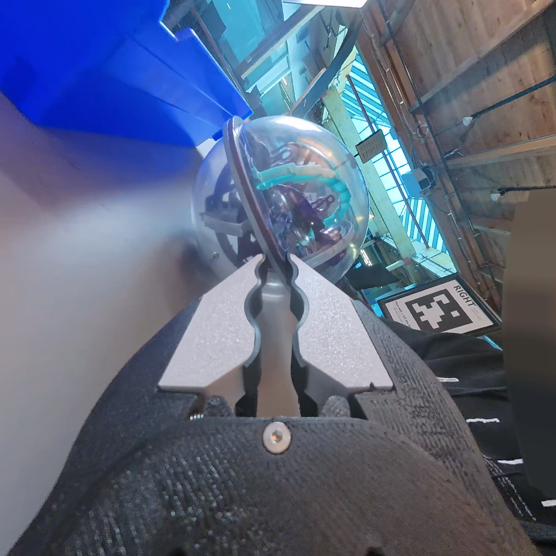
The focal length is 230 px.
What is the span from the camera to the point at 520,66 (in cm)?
259.3

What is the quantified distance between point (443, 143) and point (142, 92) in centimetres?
597.2

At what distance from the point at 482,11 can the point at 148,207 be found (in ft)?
15.018

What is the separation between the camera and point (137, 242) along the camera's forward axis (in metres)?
0.160

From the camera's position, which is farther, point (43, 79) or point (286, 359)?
point (286, 359)

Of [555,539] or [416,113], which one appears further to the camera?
[416,113]

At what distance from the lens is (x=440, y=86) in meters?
3.401

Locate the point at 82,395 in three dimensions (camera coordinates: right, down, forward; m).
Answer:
(-0.079, 0.047, 0.094)

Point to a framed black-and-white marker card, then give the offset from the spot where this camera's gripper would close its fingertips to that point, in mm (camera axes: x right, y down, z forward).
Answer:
[436,309], offset (572, 130, 689)

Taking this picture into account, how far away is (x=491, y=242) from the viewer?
184.87 inches

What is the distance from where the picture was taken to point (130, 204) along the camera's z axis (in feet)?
0.569

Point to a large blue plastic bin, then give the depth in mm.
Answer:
(105, 75), 128 mm

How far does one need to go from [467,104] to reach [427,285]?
4.333 m

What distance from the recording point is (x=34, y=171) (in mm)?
122

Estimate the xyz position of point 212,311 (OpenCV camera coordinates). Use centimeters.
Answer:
(-2.5, 1.3, 9.0)

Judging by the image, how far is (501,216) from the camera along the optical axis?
4.085m

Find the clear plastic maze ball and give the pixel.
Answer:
[303, 192]

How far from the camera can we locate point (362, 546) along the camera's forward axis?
0.123 ft

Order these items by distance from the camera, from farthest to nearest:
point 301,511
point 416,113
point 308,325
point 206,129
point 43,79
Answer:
point 416,113 > point 206,129 > point 43,79 > point 308,325 > point 301,511

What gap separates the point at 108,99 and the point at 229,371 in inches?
7.38
